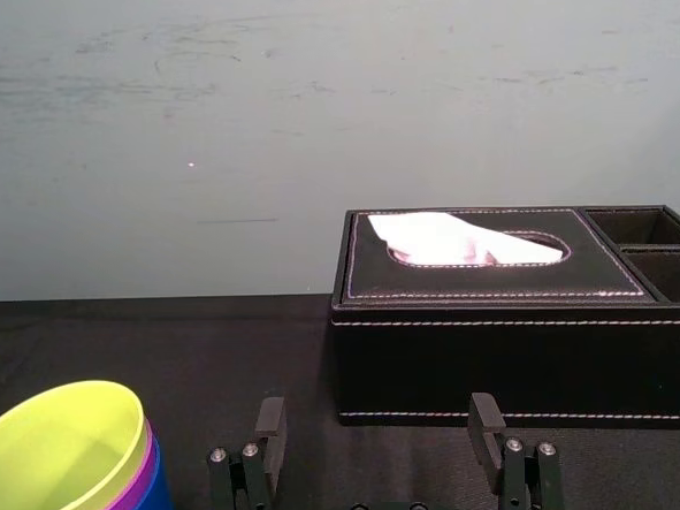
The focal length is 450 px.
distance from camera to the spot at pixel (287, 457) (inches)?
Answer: 10.7 in.
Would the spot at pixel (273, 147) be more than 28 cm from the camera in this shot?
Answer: Yes.
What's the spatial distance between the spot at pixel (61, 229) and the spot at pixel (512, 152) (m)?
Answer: 0.672 m.
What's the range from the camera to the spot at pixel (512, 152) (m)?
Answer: 0.594 m.
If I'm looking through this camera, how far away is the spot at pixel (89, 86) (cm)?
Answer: 59.5 cm.
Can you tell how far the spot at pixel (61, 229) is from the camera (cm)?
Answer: 70.4 cm.
